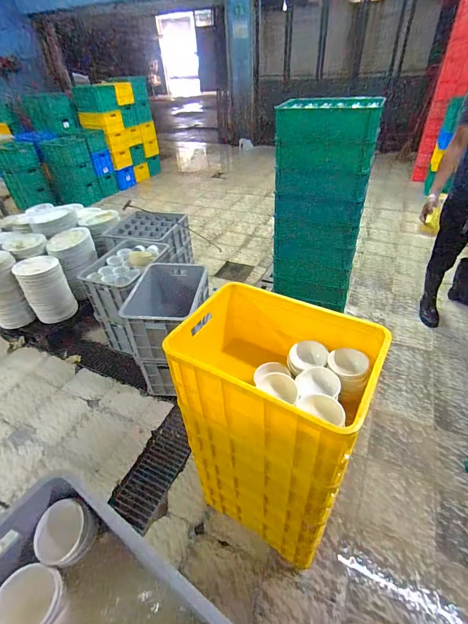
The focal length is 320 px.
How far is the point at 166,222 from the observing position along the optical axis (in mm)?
2702

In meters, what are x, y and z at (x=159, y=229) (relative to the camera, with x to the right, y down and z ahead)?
(-0.619, -0.689, 2.640)

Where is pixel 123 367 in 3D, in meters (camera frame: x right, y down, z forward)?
(-0.751, 0.379, 2.154)

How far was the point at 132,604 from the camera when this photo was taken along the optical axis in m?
0.618

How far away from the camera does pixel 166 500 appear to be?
58.17 inches

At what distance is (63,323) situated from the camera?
7.907ft

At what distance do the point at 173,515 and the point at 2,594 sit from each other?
3.083ft

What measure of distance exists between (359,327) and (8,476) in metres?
1.815

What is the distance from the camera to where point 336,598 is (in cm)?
118.6

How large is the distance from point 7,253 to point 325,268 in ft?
7.205

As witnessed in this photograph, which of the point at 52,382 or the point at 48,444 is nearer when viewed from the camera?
the point at 48,444

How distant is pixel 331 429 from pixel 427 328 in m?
2.047

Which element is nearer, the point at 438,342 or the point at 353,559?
the point at 353,559

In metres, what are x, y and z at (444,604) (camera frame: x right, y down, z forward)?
(0.778, 1.082, 1.177)

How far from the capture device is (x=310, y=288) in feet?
7.080

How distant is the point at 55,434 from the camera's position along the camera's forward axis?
175.7cm

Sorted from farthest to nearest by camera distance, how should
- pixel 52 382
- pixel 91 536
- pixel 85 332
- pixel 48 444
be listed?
1. pixel 85 332
2. pixel 52 382
3. pixel 48 444
4. pixel 91 536

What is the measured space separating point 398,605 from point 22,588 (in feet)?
4.322

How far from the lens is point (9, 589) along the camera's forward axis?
1.925 ft

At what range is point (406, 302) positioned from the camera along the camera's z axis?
257.6cm

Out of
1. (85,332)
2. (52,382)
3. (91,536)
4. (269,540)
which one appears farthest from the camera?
(85,332)

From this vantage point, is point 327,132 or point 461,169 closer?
point 327,132

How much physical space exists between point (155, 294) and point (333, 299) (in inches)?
45.52
